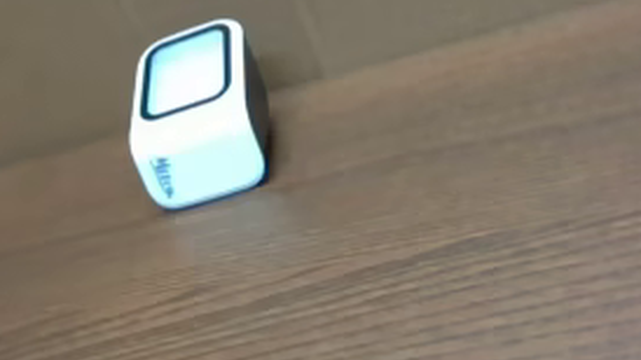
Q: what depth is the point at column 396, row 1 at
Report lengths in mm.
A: 608 mm
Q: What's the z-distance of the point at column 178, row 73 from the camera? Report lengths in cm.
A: 55.2 cm
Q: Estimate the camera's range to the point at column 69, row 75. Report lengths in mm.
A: 694 mm
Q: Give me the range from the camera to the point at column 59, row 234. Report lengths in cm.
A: 57.8 cm
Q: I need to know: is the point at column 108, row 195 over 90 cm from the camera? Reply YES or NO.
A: NO
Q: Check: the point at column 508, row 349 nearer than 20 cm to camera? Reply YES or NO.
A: NO
